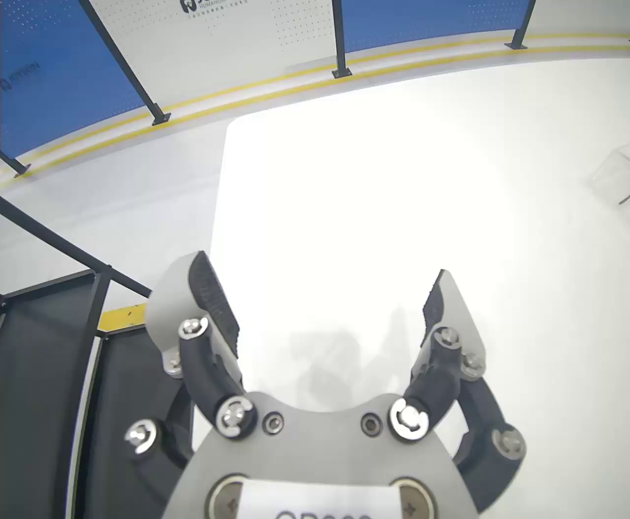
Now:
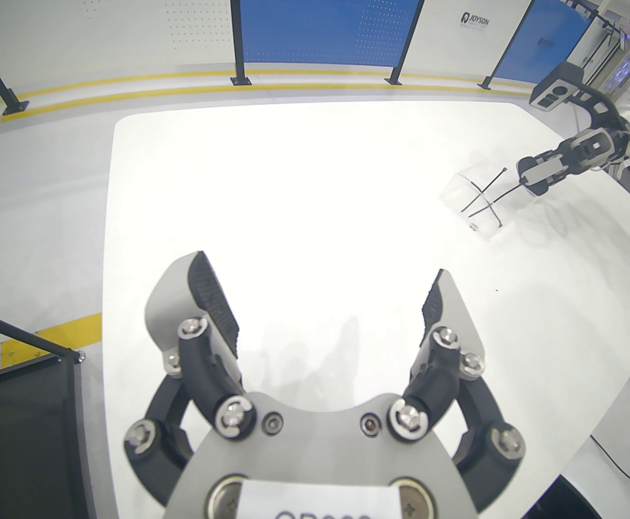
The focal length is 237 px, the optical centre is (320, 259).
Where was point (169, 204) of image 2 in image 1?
[266, 196]
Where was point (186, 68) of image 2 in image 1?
[292, 69]
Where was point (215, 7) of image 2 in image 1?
[317, 3]
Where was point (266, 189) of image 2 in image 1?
[359, 177]
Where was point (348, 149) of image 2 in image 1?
[462, 123]
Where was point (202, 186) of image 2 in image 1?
[296, 176]
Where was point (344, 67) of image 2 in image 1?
[455, 37]
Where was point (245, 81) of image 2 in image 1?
[346, 72]
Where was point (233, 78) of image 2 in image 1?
[334, 71]
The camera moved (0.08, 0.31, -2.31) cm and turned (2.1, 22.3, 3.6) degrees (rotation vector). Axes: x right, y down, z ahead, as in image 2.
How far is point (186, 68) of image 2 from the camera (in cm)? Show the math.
Match in image 1: (292, 69)
Lens distortion: too large to triangulate
Estimated depth ≈ 153.6 cm
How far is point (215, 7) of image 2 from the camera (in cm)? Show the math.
Match in image 1: (317, 3)
Lens distortion: too large to triangulate
Estimated depth ≈ 131.3 cm
